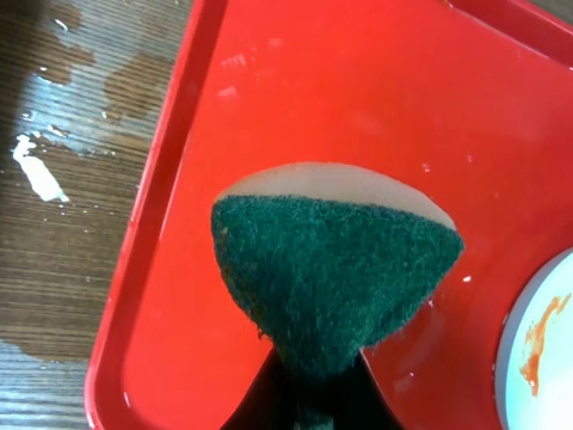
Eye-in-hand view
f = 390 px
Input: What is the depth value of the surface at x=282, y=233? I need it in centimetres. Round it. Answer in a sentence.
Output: Measured from the camera, the surface at x=282, y=233 is 7cm away.
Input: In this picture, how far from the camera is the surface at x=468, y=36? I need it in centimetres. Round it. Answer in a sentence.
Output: The camera depth at the surface at x=468, y=36 is 23cm.
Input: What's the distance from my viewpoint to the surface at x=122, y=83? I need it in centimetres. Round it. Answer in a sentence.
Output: The surface at x=122, y=83 lies at roughly 19cm from the camera.
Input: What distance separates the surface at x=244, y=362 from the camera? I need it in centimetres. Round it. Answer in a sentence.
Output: The surface at x=244, y=362 lies at roughly 21cm from the camera.
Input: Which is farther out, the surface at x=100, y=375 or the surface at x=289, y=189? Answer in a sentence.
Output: From the camera's viewpoint, the farther of the surface at x=100, y=375 and the surface at x=289, y=189 is the surface at x=100, y=375.
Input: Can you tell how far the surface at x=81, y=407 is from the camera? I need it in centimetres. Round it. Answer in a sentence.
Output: The estimated depth of the surface at x=81, y=407 from the camera is 19cm.
